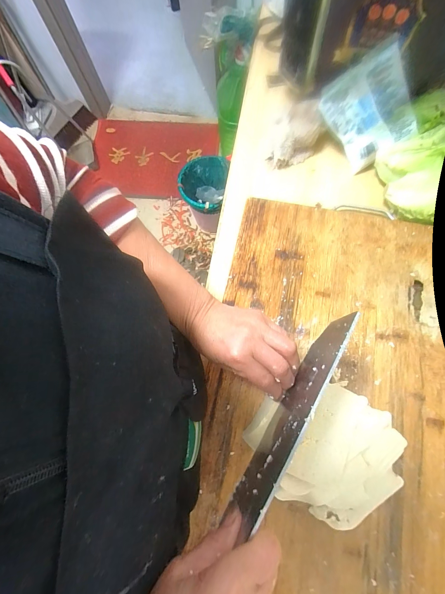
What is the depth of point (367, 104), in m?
0.425
